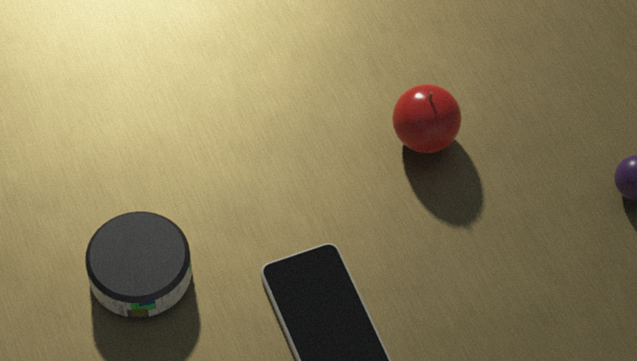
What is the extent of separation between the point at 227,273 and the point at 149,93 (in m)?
0.199

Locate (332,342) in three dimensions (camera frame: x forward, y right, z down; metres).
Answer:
(1.085, 0.011, 0.130)

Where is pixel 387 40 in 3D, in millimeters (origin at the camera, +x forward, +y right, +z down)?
(1261, 64, -131)

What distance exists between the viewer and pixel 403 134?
3.824 feet

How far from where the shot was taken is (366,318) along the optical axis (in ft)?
3.600

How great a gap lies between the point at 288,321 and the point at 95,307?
159 millimetres

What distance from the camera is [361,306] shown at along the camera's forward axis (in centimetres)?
110.3

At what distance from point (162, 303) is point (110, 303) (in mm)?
42

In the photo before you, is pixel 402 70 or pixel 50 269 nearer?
pixel 50 269

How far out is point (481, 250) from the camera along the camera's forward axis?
3.754 feet

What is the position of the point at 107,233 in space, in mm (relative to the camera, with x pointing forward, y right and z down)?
(1101, -172, 43)

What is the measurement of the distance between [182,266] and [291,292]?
0.093m

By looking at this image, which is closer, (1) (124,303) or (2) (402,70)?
(1) (124,303)

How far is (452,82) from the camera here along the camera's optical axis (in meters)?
1.238

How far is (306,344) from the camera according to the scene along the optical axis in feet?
3.554

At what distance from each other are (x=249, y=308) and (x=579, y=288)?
0.907 ft

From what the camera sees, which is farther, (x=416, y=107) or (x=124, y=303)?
(x=416, y=107)

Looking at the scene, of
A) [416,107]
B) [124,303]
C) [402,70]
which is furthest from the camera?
[402,70]

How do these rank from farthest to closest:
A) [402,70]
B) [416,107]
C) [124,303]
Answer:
[402,70], [416,107], [124,303]

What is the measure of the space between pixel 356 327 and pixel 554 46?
14.00 inches

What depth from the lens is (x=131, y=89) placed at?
4.007ft

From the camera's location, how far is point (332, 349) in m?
1.081

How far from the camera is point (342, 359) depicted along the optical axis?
1.077 metres
